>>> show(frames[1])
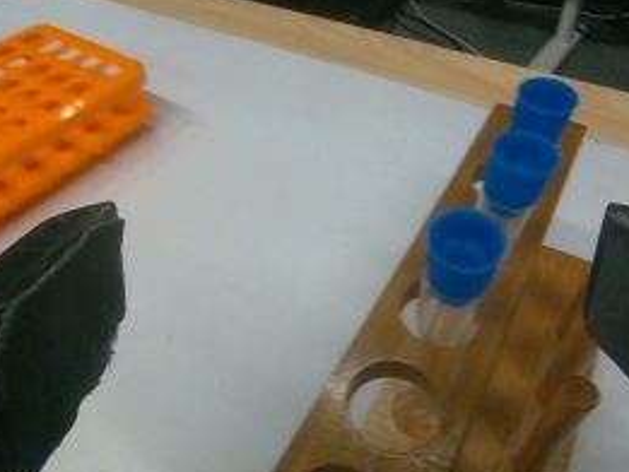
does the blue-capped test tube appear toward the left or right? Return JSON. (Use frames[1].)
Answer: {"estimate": "right"}
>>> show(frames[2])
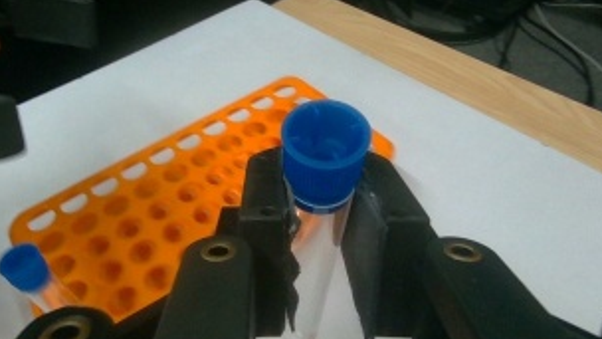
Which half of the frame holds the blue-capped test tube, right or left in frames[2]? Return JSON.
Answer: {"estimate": "left"}
